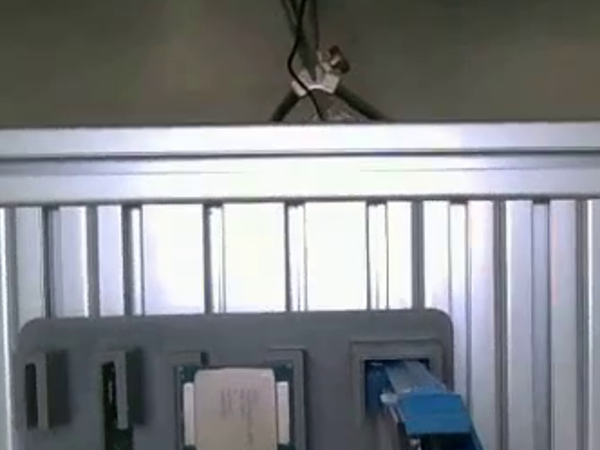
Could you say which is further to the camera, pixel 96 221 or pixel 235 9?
pixel 235 9

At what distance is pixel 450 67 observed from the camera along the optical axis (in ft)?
3.859

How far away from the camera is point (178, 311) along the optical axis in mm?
348

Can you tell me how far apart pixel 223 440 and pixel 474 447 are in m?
0.166

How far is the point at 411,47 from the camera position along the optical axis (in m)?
1.186

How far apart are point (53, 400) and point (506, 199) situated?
0.760 ft

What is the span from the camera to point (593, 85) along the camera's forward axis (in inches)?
45.43

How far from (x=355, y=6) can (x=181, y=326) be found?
963 millimetres

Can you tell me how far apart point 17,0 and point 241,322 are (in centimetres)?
110.6

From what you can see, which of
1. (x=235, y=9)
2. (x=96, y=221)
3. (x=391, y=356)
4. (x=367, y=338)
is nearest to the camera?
(x=391, y=356)

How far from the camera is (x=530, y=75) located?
1.164 meters

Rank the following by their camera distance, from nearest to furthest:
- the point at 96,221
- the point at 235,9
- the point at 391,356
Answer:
the point at 391,356
the point at 96,221
the point at 235,9

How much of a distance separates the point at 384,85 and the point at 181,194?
878 millimetres

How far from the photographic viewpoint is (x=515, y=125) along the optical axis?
1.123ft

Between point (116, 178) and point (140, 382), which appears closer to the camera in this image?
point (140, 382)

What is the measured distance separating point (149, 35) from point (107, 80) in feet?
0.332

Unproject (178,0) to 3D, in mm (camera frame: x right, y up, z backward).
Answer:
(-197, 365, -1246)

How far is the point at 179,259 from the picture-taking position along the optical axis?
0.352 m

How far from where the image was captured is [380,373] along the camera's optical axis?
304mm

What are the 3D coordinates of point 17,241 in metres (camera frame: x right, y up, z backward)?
(-0.136, -0.009, -0.360)

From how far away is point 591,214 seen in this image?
1.105 feet

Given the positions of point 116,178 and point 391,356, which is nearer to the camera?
point 391,356

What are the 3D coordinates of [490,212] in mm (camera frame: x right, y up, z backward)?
(92, 6, -341)
